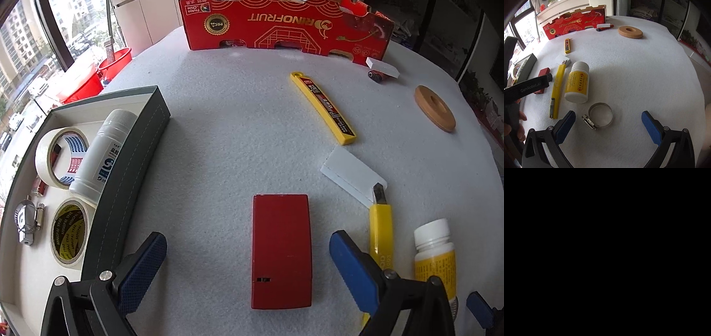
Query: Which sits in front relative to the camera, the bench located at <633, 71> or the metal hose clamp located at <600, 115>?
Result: the metal hose clamp
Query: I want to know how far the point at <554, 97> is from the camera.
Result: 11.8 cm
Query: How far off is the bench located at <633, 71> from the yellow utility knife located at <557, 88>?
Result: 14.7 cm
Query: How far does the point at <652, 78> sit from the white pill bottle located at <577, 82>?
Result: 13.6 cm
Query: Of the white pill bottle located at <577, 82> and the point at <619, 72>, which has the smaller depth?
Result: the white pill bottle located at <577, 82>
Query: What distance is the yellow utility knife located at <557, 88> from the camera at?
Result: 12.5 cm
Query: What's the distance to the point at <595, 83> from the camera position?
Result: 13.8 cm
